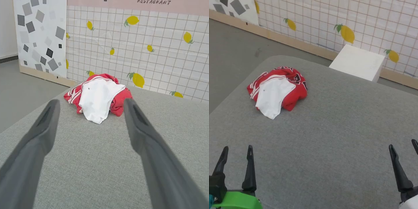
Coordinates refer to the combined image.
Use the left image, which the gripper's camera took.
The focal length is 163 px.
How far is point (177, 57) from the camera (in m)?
0.915
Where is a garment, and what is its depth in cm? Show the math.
Location: (99, 96)
Edge pixels: (82, 88), (110, 105)
Size in pixels = sqrt((110 - 82)**2 + (105 - 88)**2) = 33 px
Real size ~ 7.8 cm
Distance = focal length * real size / size in pixels = 163 * 7.8 / 33 = 38.5 cm
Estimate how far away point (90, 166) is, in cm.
27.6
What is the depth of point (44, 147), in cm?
8.2
